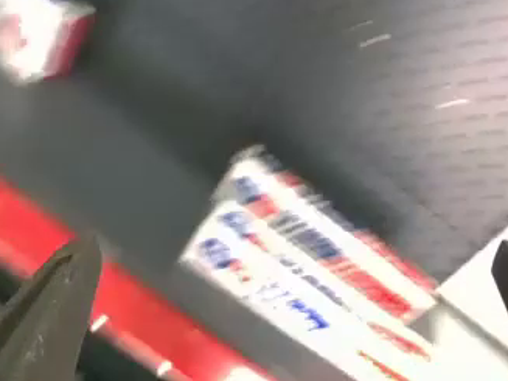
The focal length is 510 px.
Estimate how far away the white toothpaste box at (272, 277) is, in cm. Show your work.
Real size ≈ 17.1 cm
Endpoints: (200, 226), (391, 360)
Size in pixels = √((391 - 200)² + (360 - 226)²) = 233 px
Distance from the camera = focal length · real size / size in pixels = 510 · 17.1 / 233 = 37.4 cm
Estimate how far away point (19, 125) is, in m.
0.376
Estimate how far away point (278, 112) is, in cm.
55.2
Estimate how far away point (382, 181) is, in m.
0.556
